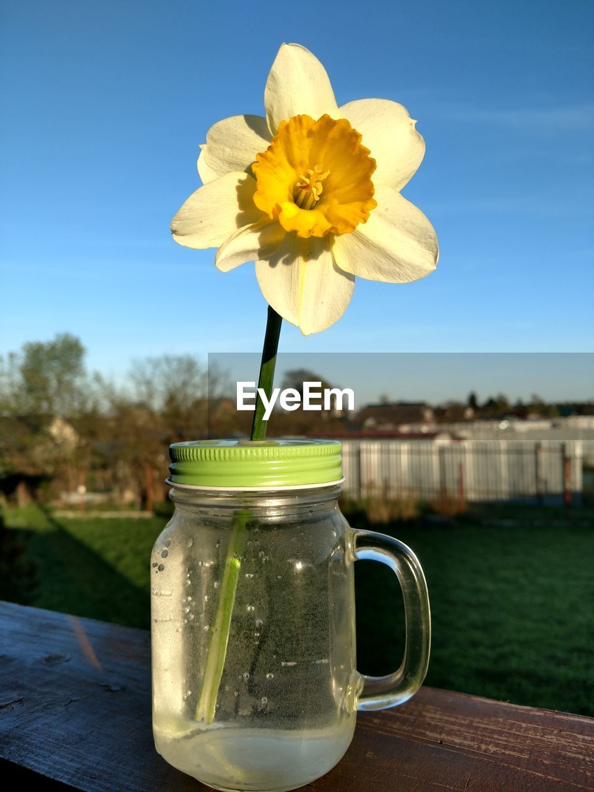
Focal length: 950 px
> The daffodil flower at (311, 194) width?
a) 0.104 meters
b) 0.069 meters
a)
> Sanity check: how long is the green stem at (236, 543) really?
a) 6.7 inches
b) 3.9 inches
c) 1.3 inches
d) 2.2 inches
a)
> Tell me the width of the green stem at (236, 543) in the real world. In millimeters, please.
5 millimeters
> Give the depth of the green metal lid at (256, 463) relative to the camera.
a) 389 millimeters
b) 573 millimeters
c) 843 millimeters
a)
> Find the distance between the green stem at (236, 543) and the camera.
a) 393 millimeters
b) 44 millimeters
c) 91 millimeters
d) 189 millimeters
a)
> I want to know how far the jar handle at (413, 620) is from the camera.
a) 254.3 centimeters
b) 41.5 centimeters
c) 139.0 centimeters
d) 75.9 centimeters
b)
